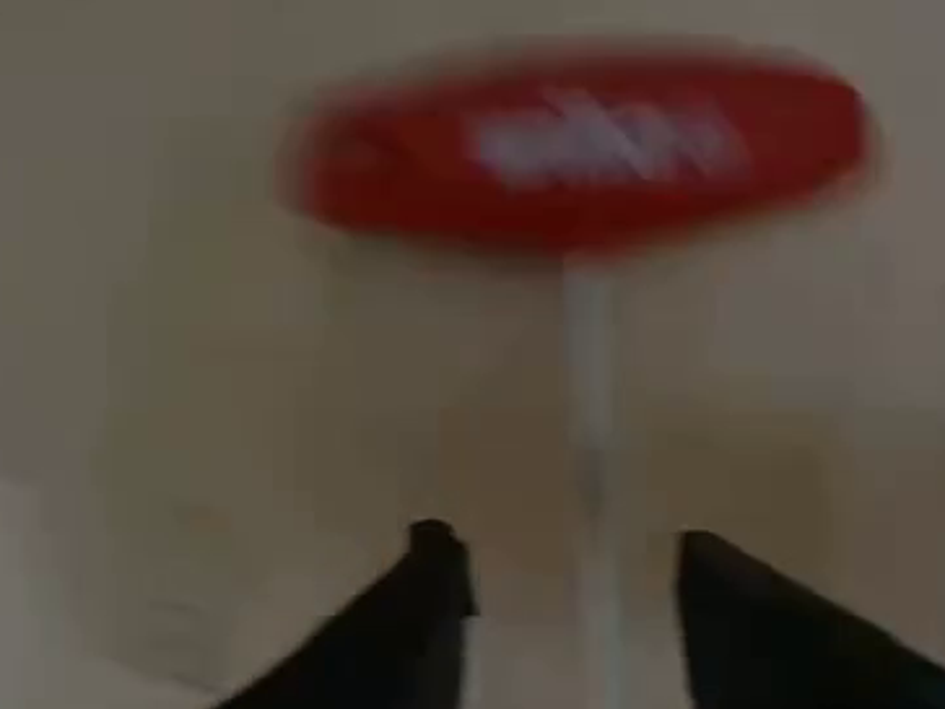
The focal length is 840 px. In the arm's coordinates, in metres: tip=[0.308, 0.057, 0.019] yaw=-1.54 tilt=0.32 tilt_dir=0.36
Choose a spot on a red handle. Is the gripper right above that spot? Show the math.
Red handle: at (577, 144)
Where the gripper would land: (567, 534)
Error right in the picture ≈ 0.002 m
Error up in the picture ≈ 0.058 m
Picture right, in the arm's axes = (cos(yaw), sin(yaw)) = (cos(-1.54), sin(-1.54)) = (0.031, -1.000)
Picture up, in the arm's axes = (-sin(yaw), cos(yaw)) = (1.000, 0.031)
Move = error right · picture right + error up · picture up = 0.002 · (0.031, -1.000) + 0.058 · (1.000, 0.031) = (0.058, 0.000) m
New position = tip + move = (0.308, 0.057) + (0.058, 0.000) = (0.366, 0.057) m
Length of the move = √(0.058² + 0.000²) = 0.058 m
Lined up (within 0.02 m)? 0.058 ≥ 0.02, so no
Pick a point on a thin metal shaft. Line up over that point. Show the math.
Thin metal shaft: at (590, 445)
Where the gripper would land: (567, 534)
Error right in the picture ≈ 0.004 m
Error up in the picture ≈ 0.014 m
Picture right, in the arm's axes = (cos(yaw), sin(yaw)) = (cos(-1.54), sin(-1.54)) = (0.031, -1.000)
Picture up, in the arm's axes = (-sin(yaw), cos(yaw)) = (1.000, 0.031)
Move = error right · picture right + error up · picture up = 0.004 · (0.031, -1.000) + 0.014 · (1.000, 0.031) = (0.014, -0.004) m
New position = tip + move = (0.308, 0.057) + (0.014, -0.004) = (0.322, 0.053) m
Length of the move = √(0.014² + (-0.004)²) = 0.015 m
Lined up before moving (within 0.02 m)? 0.015 < 0.02, so yes
